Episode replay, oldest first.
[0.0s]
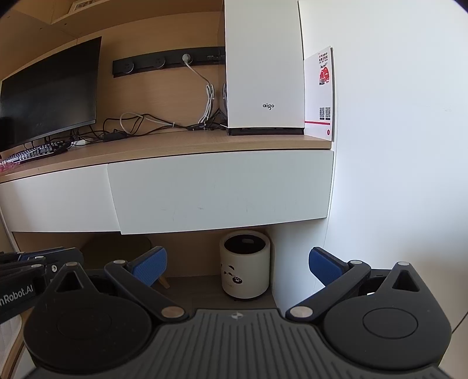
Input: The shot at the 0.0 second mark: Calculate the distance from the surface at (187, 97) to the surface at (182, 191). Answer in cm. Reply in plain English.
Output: Close to 61.2cm.
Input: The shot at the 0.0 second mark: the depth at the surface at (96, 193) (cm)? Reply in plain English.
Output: The camera is 49.1cm from the surface at (96, 193).
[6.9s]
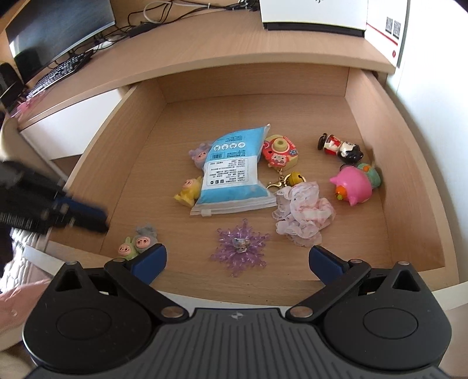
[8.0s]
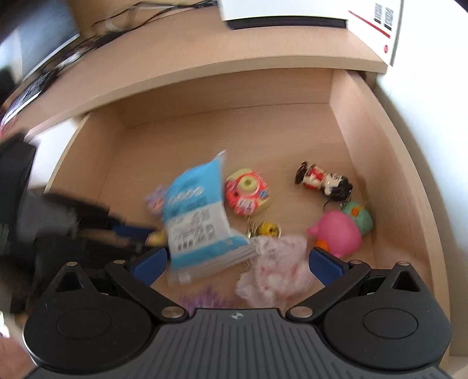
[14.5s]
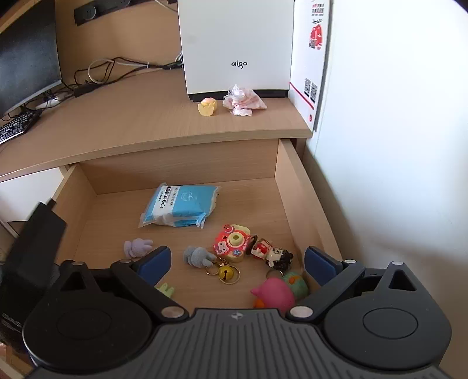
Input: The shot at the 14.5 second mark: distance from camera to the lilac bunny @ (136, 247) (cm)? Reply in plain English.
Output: Somewhere near 33.9cm.
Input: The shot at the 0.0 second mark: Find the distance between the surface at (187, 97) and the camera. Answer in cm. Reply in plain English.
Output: 92.2cm or so.
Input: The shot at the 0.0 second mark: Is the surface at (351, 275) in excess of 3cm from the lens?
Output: yep
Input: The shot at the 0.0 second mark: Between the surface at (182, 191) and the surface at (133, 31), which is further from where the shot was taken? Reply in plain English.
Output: The surface at (133, 31) is the farther one.
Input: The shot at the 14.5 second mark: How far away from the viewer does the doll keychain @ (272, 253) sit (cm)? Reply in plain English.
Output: 31.5cm from the camera.
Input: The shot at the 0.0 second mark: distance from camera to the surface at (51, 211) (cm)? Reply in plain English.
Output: It's about 50.3cm away.
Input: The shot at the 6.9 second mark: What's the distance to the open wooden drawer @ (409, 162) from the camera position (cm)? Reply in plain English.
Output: The camera is 19.0cm from the open wooden drawer @ (409, 162).
